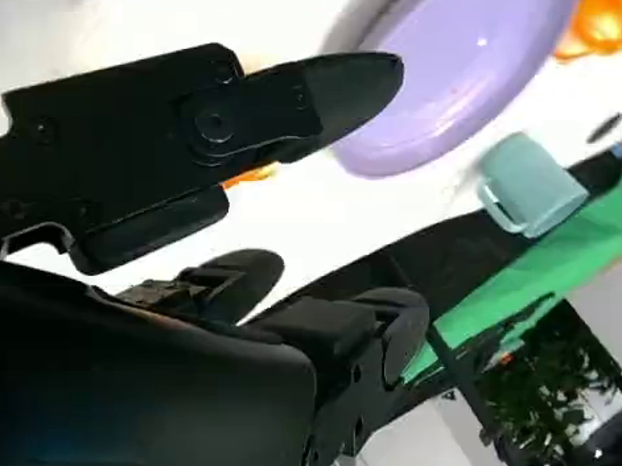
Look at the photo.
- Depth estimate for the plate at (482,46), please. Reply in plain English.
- Seen from the camera, the plate at (482,46) lies at a depth of 390 mm.
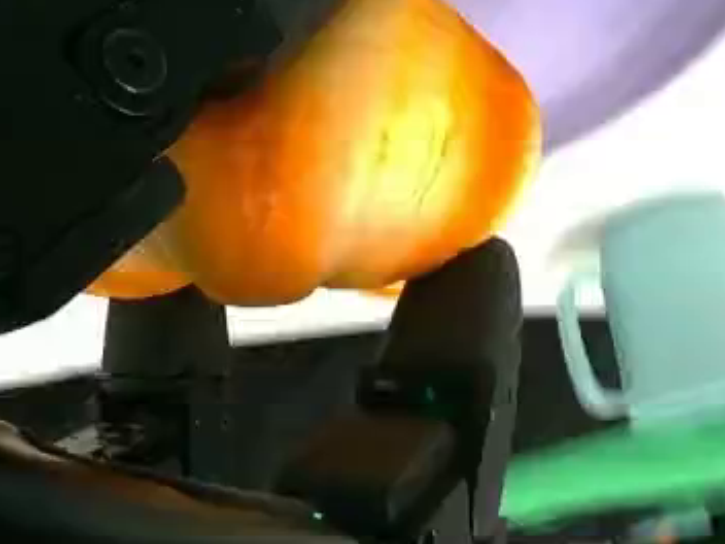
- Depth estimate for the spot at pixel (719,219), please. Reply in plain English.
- Seen from the camera, the spot at pixel (719,219) lies at a depth of 387 mm.
